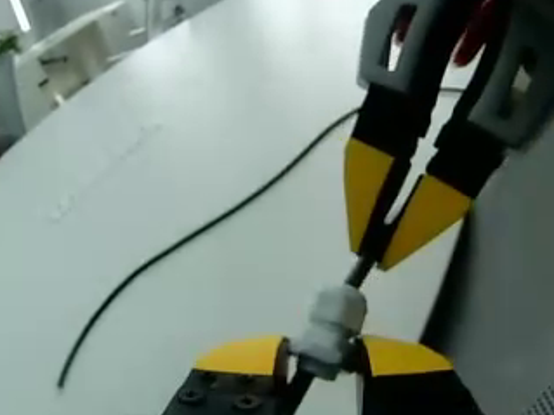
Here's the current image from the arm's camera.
<question>Does the point at (353, 35) fall at a range of less than 1000 millimeters from the camera?
A) Yes B) No</question>
<answer>A</answer>
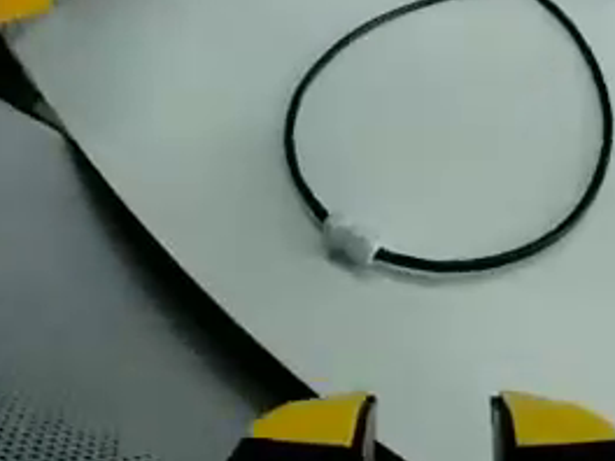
<question>Does the point at (539, 1) fall at a range of less than 700 millimeters from the camera?
A) Yes B) No</question>
<answer>A</answer>
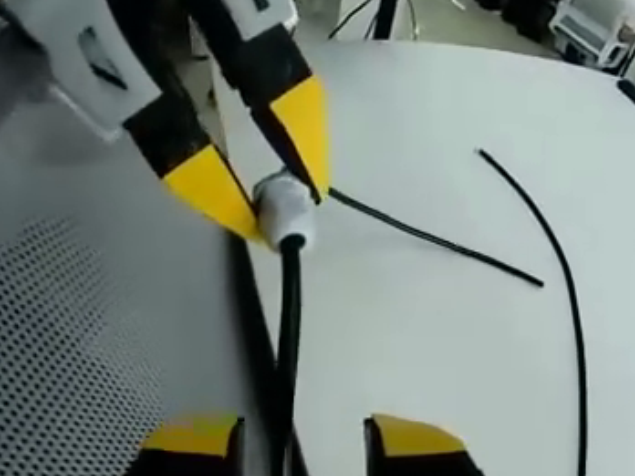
<question>Does the point at (624, 352) fall at a range of less than 200 millimeters from the camera?
A) No B) Yes</question>
<answer>A</answer>
